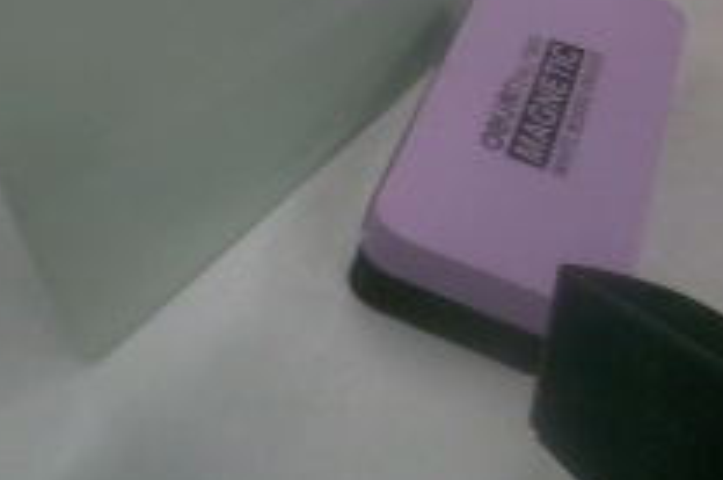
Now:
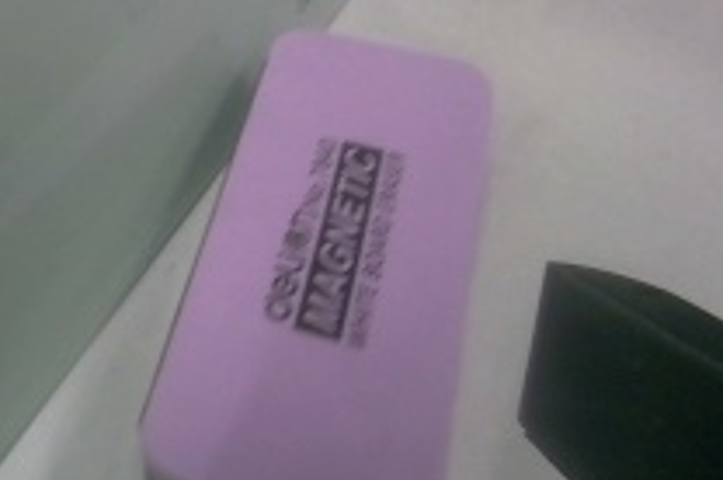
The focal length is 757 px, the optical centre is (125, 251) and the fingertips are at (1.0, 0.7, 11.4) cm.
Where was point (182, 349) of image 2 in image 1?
[410, 157]
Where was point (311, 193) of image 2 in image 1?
[521, 69]
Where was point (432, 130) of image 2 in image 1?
[630, 42]
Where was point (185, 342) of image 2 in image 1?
[413, 154]
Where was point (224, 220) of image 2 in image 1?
[446, 78]
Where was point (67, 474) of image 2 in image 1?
[280, 269]
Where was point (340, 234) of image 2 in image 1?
[546, 100]
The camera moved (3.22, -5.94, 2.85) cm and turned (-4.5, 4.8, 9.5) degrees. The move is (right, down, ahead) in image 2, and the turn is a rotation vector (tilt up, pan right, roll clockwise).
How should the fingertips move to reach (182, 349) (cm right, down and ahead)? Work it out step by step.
In image 1: (410, 157)
Lens distortion: small
With the camera's turn undone = (410, 157) rotated by (4.5, -4.8, -9.5) degrees = (320, 59)
Parallax in y = 59 - 349 = -290 px
Pixels from centre = 59 - 251 = -192 px
Depth = (focal length * move down - pixels from centre * move ahead) / parallax = (757 * (-5.94) - (-192) * 2.85) / (-290) = (-4496.58 - (-547.2)) / (-290) = -3949.38 / (-290) = 13.6 cm
Right of the camera = (x - centre x) * depth / focal length = (182 - 125) * 13.6 / 757 = 1.0 cm
Down from the camera = (y - centre y) * depth / focal length = (349 - 251) * 13.6 / 757 = 1.8 cm
From the fingertips = (right, down, depth) - fingertips = (1.0, 1.8, 13.6) - (1.0, 0.7, 11.4) = (0.0, 1.1, 2.2) cm
Between the fingers? no
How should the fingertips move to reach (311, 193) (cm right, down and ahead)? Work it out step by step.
In image 1: (521, 69)
Lens distortion: small
With the camera's turn undone = (521, 69) rotated by (4.5, -4.8, -9.5) degrees = (413, -44)
Parallax in y = -44 - 193 = -237 px
Pixels from centre = -44 - 251 = -295 px
Depth = (focal length * move down - pixels from centre * move ahead) / parallax = (757 * (-5.94) - (-295) * 2.85) / (-237) = (-4496.58 - (-840.75)) / (-237) = -3655.83 / (-237) = 15.4 cm
Right of the camera = (x - centre x) * depth / focal length = (311 - 125) * 15.4 / 757 = 3.8 cm
Down from the camera = (y - centre y) * depth / focal length = (193 - 251) * 15.4 / 757 = -1.2 cm
From the fingertips = (right, down, depth) - fingertips = (3.8, -1.2, 15.4) - (1.0, 0.7, 11.4) = (2.8, -1.9, 4.0) cm
Between the fingers? no
